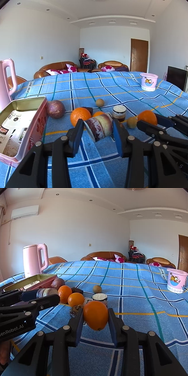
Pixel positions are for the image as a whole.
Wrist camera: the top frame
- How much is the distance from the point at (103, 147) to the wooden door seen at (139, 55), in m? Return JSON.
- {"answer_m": 4.53}
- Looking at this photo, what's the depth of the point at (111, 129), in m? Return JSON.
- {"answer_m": 0.10}
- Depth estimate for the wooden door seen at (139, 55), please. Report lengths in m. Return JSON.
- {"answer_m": 3.59}
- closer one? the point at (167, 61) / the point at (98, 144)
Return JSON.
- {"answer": "point at (98, 144)"}
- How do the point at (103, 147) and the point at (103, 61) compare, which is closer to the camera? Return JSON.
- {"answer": "point at (103, 147)"}
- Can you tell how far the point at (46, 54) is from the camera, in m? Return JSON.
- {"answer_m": 2.43}
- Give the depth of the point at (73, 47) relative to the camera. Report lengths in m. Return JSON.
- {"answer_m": 3.69}
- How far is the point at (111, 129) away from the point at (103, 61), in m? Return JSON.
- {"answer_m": 4.42}
